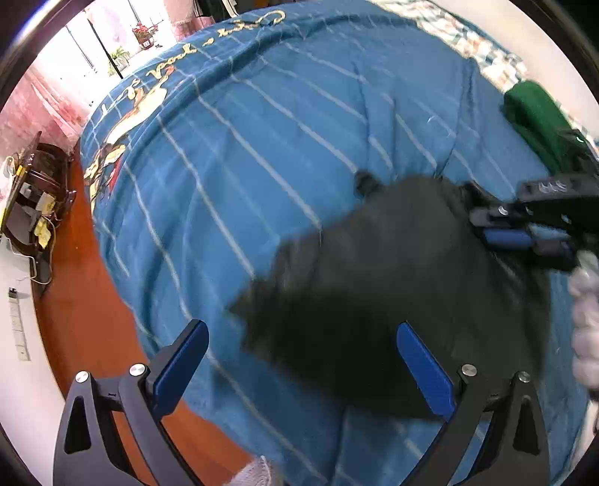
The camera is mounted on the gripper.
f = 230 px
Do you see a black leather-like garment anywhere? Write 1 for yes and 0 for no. 1
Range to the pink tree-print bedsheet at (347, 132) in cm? Not in frame.
